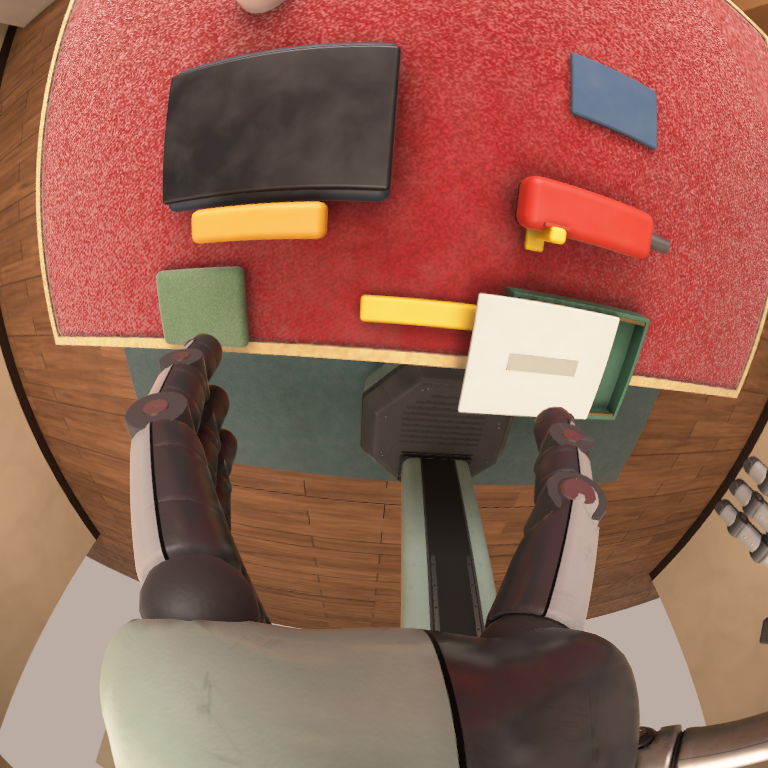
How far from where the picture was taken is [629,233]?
24.9 cm

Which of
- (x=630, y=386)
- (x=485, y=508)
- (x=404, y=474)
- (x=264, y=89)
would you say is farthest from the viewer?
(x=485, y=508)

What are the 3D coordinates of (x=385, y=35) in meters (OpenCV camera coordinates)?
(0.002, -0.370, 0.214)

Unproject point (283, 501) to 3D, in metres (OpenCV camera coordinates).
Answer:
(-0.536, 0.627, 1.646)

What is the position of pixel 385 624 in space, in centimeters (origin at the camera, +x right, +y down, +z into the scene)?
(1.3, 213.1, 241.7)

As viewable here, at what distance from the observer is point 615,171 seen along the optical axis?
0.27m

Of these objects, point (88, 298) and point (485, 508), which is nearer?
point (88, 298)

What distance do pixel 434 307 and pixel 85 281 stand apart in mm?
516

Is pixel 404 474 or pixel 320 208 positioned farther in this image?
pixel 404 474

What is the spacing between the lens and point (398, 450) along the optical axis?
3.612 ft

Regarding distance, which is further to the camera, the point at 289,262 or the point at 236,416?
the point at 236,416

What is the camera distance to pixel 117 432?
4.957 feet

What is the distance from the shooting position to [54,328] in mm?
379

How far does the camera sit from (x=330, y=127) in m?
0.24

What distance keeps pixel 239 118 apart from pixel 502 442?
43.76 inches

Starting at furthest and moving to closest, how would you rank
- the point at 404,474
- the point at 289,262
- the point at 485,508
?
the point at 485,508 → the point at 404,474 → the point at 289,262

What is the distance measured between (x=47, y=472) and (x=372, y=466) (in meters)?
2.71

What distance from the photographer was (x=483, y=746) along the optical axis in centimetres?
1.6

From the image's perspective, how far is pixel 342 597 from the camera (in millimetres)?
2165

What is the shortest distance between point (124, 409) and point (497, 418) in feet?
5.99

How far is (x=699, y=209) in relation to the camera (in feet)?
0.86

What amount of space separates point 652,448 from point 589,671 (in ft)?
6.75

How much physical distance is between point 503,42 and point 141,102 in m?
0.44
